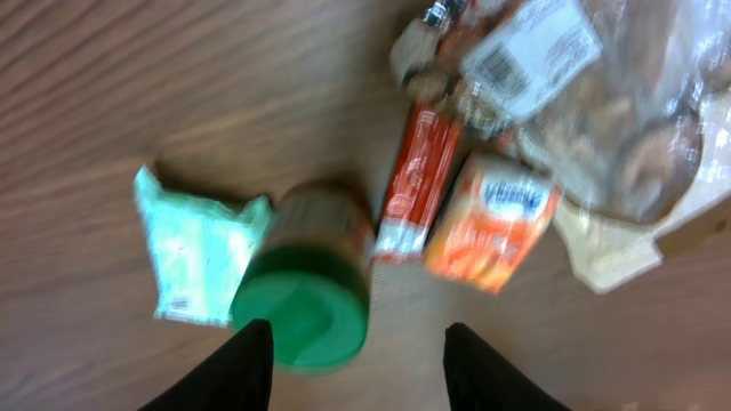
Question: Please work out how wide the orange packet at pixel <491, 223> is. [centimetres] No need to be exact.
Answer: 5

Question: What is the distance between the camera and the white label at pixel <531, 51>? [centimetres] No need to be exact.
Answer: 15

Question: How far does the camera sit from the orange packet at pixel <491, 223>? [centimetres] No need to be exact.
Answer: 20

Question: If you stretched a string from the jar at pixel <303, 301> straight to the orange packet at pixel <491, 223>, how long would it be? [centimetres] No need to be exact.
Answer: 11

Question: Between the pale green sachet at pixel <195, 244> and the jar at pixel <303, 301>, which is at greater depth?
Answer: pale green sachet

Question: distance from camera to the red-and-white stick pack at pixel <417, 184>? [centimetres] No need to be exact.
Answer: 21

